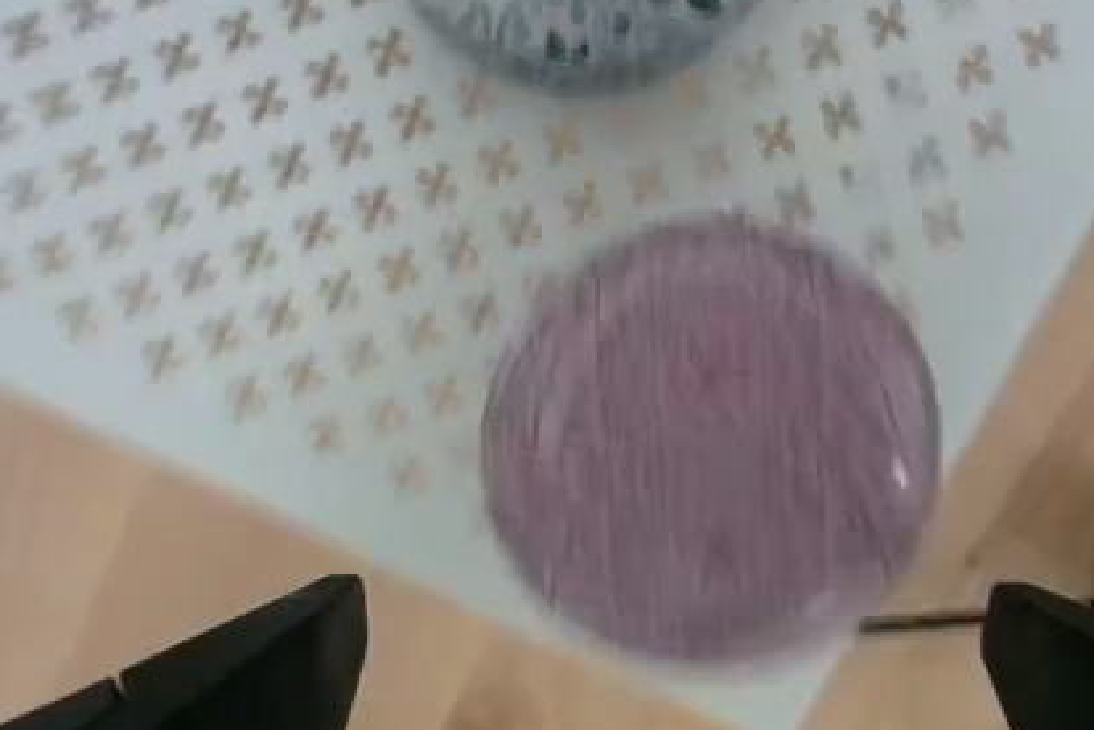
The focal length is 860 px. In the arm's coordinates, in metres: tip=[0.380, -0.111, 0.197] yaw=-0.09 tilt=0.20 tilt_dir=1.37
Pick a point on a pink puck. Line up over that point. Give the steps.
Pink puck: pixel (712, 432)
Where the gripper would land: (662, 591)
Gap right in the picture ≈ 0.007 m
Gap up in the picture ≈ 0.022 m
Picture right, in the arm's axes = (cos(yaw), sin(yaw)) = (cos(-0.09), sin(-0.09)) = (0.996, -0.090)
Picture up, in the arm's axes = (-sin(yaw), cos(yaw)) = (0.090, 0.996)
Move = gap right × picture right + gap up × picture up = 0.007 × (0.996, -0.090) + 0.022 × (0.090, 0.996) = (0.009, 0.021) m
Goal = tip + move = (0.380, -0.111) + (0.009, 0.021) = (0.389, -0.090) m
Distance to move = √(0.009² + 0.021²) = 0.023 m
Lined up already (within 0.02 m)? 0.023 ≥ 0.02, so no
